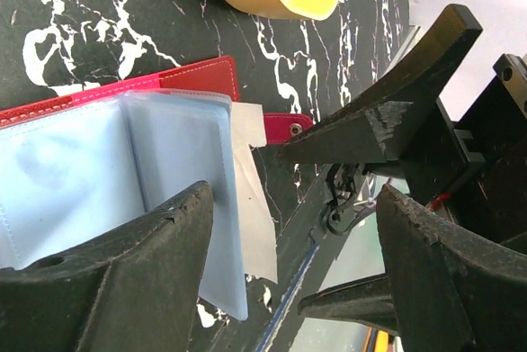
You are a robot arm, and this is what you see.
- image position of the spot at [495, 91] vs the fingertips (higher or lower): higher
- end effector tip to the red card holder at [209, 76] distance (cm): 10.1
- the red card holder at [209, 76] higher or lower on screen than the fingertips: higher
